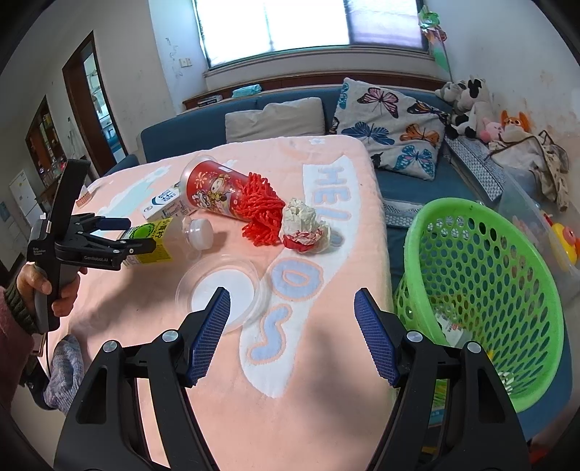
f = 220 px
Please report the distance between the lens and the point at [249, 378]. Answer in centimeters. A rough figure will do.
It's about 16 centimeters away.
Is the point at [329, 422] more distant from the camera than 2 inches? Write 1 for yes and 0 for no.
1
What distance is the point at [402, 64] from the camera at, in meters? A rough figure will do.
Its depth is about 1.26 meters.
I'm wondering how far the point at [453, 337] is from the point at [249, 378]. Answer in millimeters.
Best guess: 307 millimeters.
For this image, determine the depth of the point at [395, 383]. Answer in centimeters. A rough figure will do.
6 centimeters or so.
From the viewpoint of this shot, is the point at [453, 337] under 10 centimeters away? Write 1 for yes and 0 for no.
0
